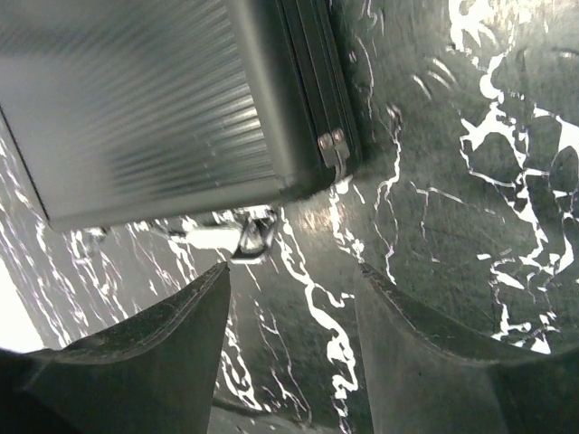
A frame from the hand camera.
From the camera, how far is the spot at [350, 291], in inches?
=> Approx. 10.1 in
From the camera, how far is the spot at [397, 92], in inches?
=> Approx. 7.7 in
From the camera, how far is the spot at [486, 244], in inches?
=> Approx. 7.6 in
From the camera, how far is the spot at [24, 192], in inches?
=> Approx. 21.1 in
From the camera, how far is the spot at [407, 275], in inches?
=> Approx. 9.0 in
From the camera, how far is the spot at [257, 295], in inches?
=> Approx. 12.5 in
